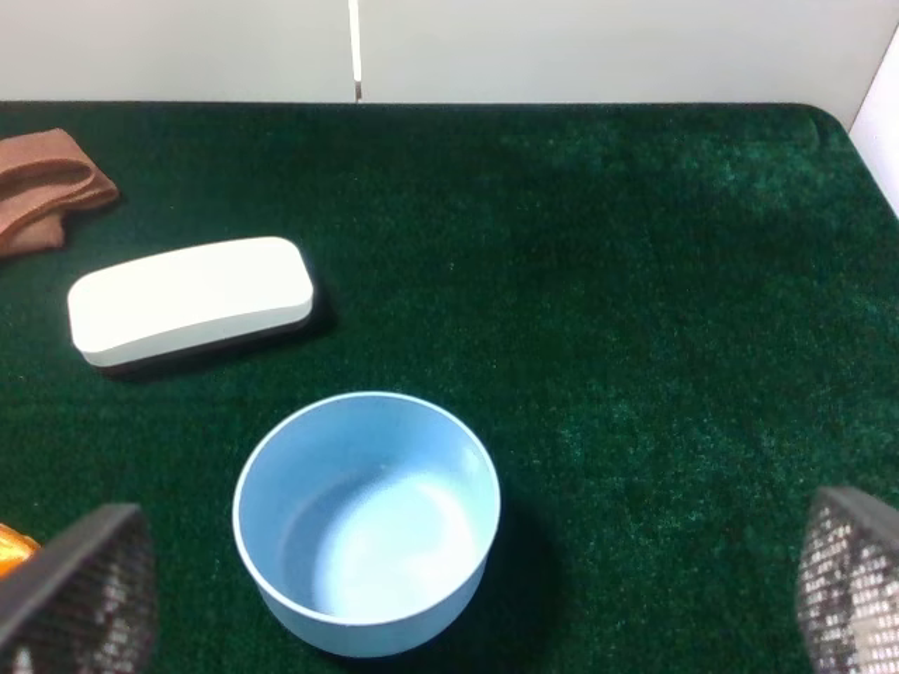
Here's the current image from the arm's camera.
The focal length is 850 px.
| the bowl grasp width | 110 mm. |
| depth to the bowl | 423 mm. |
